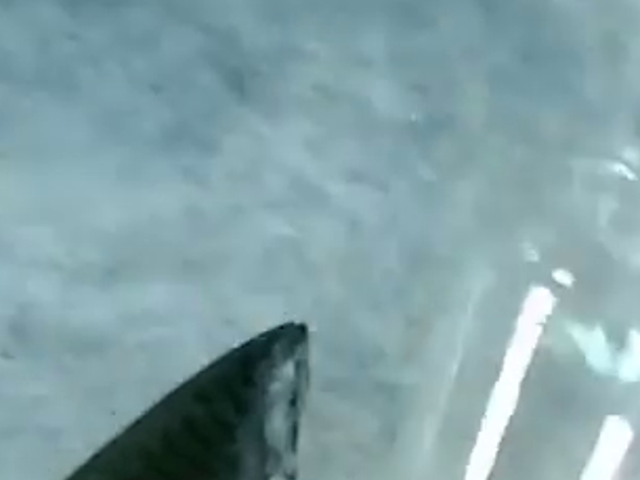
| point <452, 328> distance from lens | 161 millimeters |
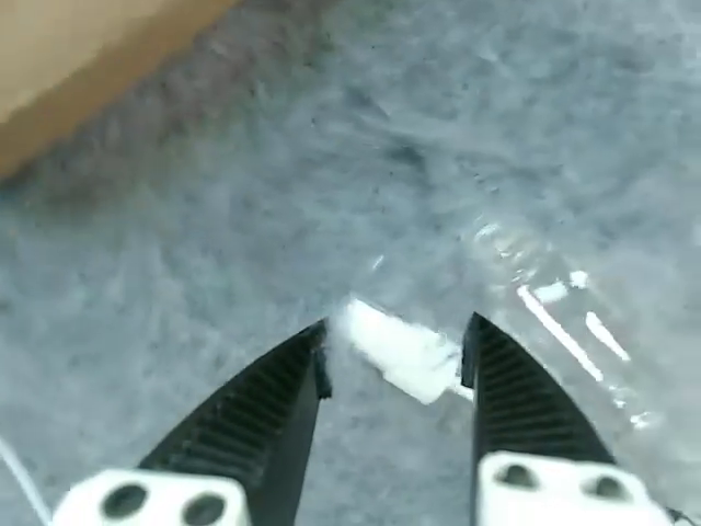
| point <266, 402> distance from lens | 101 millimeters |
